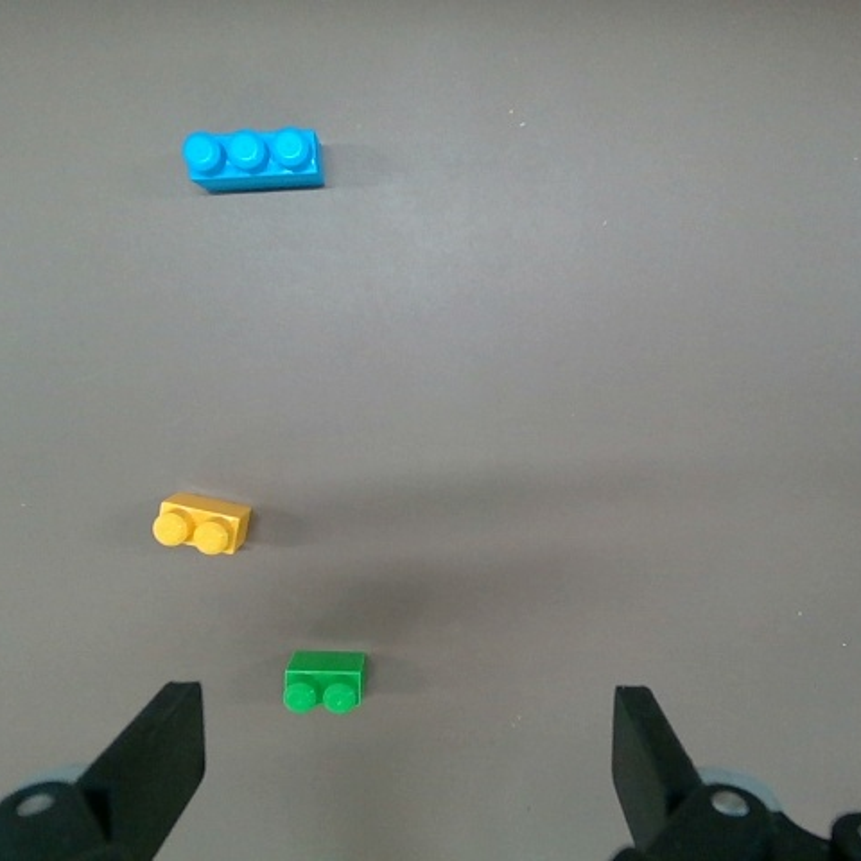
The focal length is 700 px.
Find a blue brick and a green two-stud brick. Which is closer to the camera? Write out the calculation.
Blue brick: pixel (248, 160), depth ~ 50.2 cm
Green two-stud brick: pixel (320, 677), depth ~ 57.0 cm
Comparison: 50.2 < 57.0
Closer: blue brick
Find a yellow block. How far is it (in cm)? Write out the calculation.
Location: (208, 524)
Edges: (158, 515), (246, 532)
Size in the image = sqrt((246 - 158)**2 + (532 - 515)**2) = 90 px
Physical size ~ 6.8 cm
Depth = focal length * physical size / size in the image = 700 * 6.8 / 90 = 52.9 cm
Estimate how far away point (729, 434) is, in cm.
59.5
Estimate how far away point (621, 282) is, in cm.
57.4
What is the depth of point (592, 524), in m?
0.60
